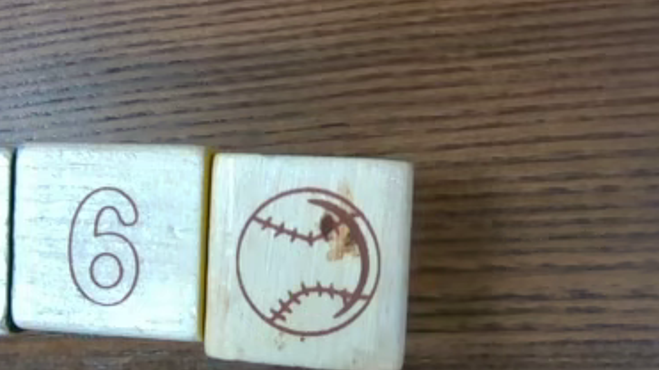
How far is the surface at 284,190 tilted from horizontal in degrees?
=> 1
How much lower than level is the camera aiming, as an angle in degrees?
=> 83
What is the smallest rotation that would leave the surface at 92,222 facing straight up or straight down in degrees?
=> 2
